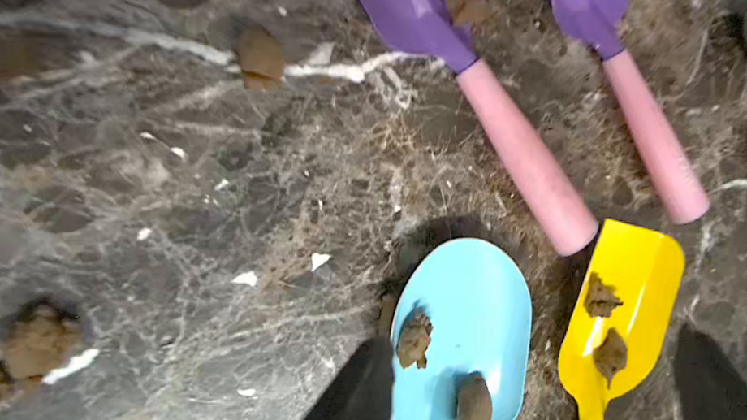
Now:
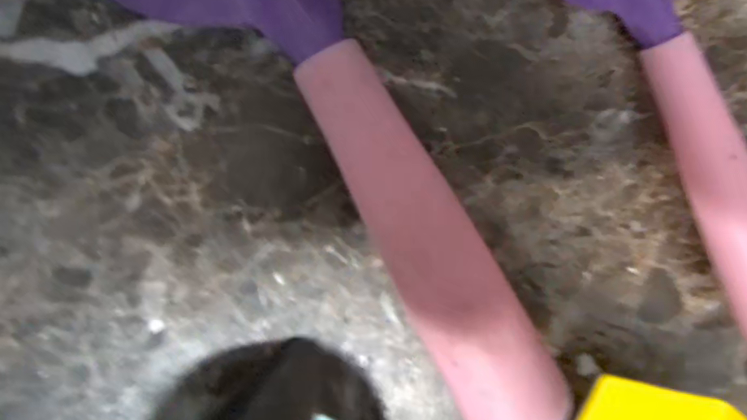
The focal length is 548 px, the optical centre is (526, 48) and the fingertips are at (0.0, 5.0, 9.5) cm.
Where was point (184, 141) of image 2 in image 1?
[404, 114]
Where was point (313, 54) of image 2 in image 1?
[467, 66]
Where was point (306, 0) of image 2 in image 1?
[461, 40]
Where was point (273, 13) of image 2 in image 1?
[445, 47]
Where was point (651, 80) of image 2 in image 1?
[609, 76]
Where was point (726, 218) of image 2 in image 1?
[652, 143]
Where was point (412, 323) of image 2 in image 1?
[512, 204]
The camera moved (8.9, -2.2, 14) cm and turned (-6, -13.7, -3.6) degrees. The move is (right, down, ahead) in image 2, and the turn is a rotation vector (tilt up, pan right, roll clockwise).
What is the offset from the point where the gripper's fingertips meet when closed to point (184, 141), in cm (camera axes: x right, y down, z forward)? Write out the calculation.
In image 1: (404, 114)
Lens distortion: small
Corrected for the turn = (404, 114) rotated by (6, 13.7, 3.6) degrees = (535, 52)
Shift in x = 535 − 184 = 351 px
Pixels from centre = 535 − 526 = 9 px
Depth = (focal length × move right − pixels from centre × move ahead) ÷ shift = (548 × 8.9 − 9 × 14) ÷ 351 = (4877.2 − 126) ÷ 351 = 4751.2 ÷ 351 = 13.5 cm
Right of the camera = (x − centre x) × depth ÷ focal length = (184 − 526) × 13.5 ÷ 548 = -8.4 cm
Down from the camera = (y − centre y) × depth ÷ focal length = (141 − 48) × 13.5 ÷ 548 = 2.3 cm
From the fingertips = (right, down, depth) − fingertips = (-8.4, 2.3, 13.5) − (0.0, 5.0, 9.5) = (-8.4, -2.7, 4.0) cm
Would closing now pinch that exact spot? no
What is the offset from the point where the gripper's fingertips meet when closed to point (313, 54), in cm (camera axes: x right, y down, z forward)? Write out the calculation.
In image 1: (467, 66)
Lens distortion: small
Corrected for the turn = (467, 66) rotated by (6, 13.7, 3.6) degrees = (600, 9)
Shift in x = 600 − 313 = 287 px
Pixels from centre = 600 − 526 = 74 px
Depth = (focal length × move right − pixels from centre × move ahead) ÷ shift = (548 × 8.9 − 74 × 14) ÷ 287 = (4877.2 − 1036) ÷ 287 = 3841.2 ÷ 287 = 13.4 cm
Right of the camera = (x − centre x) × depth ÷ focal length = (313 − 526) × 13.4 ÷ 548 = -5.2 cm
Down from the camera = (y − centre y) × depth ÷ focal length = (54 − 48) × 13.4 ÷ 548 = 0.1 cm
From the fingertips = (right, down, depth) − fingertips = (-5.2, 0.1, 13.4) − (0.0, 5.0, 9.5) = (-5.2, -4.9, 3.9) cm
Would closing now pinch that exact spot? no
